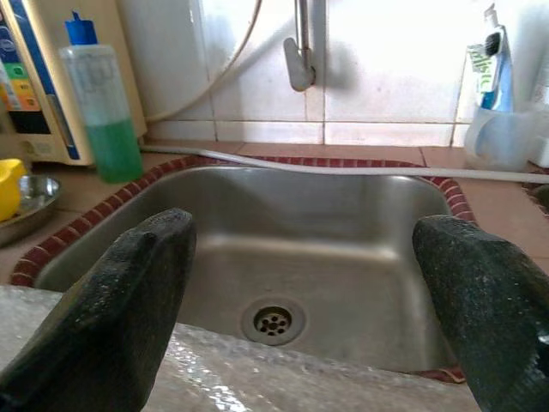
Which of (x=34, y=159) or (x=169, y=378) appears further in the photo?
(x=34, y=159)

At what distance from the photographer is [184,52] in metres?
0.553

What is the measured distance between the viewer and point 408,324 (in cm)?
41.4

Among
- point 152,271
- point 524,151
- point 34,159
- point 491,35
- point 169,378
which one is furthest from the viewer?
point 34,159

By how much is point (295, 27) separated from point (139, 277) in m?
0.511

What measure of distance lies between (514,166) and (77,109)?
54.8cm

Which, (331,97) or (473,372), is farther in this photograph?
(331,97)

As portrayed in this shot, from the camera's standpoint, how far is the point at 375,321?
0.434 m

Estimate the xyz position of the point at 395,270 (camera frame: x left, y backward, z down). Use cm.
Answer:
(-17.4, -48.9, 9.8)

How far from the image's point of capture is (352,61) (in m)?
0.499

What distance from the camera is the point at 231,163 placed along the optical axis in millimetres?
532

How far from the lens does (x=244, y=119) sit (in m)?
0.579

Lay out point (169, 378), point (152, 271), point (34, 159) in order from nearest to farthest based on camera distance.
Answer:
1. point (152, 271)
2. point (169, 378)
3. point (34, 159)

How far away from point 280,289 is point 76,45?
15.98 inches

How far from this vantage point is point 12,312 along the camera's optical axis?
0.232m

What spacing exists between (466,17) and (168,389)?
1.730 feet

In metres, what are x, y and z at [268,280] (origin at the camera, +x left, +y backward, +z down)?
(0.007, -0.519, 0.118)

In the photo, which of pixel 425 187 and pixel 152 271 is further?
pixel 425 187

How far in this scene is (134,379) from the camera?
0.212 ft

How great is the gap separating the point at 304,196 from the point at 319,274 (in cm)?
11.8

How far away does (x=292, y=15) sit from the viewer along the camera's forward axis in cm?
49.0

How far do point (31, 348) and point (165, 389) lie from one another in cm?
14.5

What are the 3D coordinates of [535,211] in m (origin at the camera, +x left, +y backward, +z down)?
(-0.268, -0.346, 0.010)
